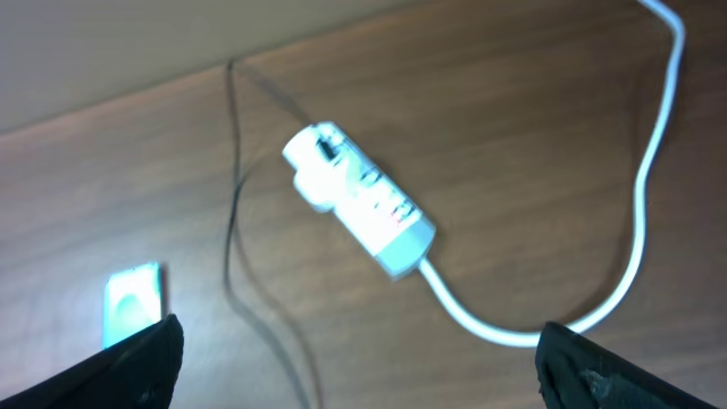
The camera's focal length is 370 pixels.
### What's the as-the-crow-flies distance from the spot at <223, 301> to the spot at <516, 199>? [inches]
Around 13.4 in.

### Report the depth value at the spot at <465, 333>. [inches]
Around 14.0 in.

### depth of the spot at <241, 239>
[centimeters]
Around 43.4 cm.

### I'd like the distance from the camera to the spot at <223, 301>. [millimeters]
Around 408 mm.

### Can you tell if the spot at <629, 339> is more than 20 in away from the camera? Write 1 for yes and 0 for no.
0

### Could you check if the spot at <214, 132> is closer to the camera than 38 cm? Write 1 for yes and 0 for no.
0

